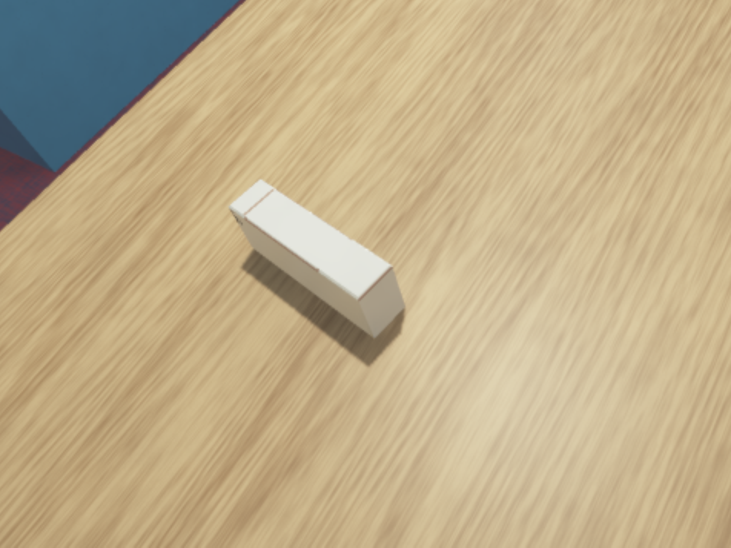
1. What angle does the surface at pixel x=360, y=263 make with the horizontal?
0 deg.
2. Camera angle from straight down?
37 deg.
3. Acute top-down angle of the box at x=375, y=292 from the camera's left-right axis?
44 deg.
